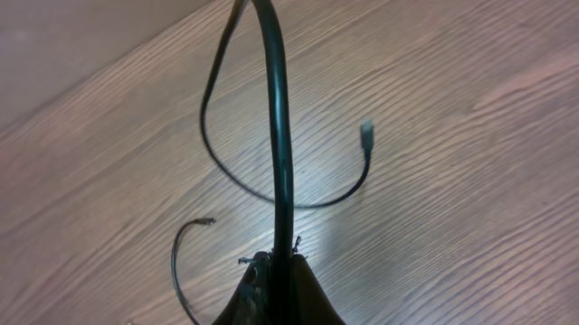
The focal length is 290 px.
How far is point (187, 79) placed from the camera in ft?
1.534

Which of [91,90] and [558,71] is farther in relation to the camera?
[91,90]

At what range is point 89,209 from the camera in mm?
449

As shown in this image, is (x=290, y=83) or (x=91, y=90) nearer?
(x=290, y=83)

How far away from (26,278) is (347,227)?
48.7 centimetres

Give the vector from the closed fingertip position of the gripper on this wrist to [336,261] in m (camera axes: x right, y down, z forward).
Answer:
(0.066, 0.100, 0.300)

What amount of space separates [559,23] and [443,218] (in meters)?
0.326

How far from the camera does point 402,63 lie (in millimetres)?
431

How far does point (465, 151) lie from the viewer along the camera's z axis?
0.400m

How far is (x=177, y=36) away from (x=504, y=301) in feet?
1.985

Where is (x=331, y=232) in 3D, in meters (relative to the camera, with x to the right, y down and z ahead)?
(0.061, 0.098, 0.401)

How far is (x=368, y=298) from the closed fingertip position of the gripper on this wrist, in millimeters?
339

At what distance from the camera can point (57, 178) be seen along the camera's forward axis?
1.524 feet

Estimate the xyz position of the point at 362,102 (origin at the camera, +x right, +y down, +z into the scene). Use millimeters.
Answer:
(110, -86, 428)

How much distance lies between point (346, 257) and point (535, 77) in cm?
36.4

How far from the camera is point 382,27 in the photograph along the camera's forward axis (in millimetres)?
445

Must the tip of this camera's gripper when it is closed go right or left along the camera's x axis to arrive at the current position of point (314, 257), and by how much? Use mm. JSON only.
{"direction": "right", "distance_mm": 38}

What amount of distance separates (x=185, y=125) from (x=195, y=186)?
9.7cm

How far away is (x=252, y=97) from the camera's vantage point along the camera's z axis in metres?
0.449

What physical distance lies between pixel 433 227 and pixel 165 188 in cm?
38.5

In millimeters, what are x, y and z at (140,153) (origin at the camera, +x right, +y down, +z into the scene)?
(-227, -11, 455)

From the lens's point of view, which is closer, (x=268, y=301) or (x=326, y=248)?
(x=268, y=301)

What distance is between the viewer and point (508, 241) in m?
0.374

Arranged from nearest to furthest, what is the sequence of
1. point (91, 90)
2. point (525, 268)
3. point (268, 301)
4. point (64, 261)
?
point (268, 301) → point (525, 268) → point (64, 261) → point (91, 90)

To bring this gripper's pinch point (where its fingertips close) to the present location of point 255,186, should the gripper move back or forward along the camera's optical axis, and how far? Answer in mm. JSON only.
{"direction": "forward", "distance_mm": 330}

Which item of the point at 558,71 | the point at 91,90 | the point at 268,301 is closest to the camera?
the point at 268,301

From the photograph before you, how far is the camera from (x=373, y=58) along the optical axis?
1.436ft
